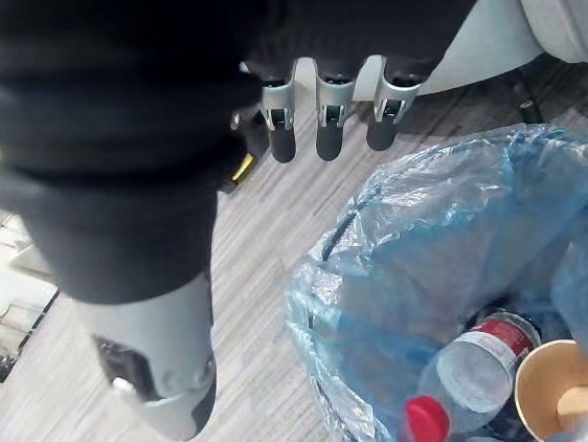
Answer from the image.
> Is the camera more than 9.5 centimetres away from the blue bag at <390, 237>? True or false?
true
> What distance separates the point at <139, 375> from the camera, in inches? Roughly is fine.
about 3 inches
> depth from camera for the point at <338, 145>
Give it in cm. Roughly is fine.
about 17 centimetres
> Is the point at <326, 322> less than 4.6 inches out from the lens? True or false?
false
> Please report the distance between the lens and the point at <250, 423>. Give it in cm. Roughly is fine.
about 64 centimetres
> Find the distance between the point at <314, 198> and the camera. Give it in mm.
about 918 millimetres
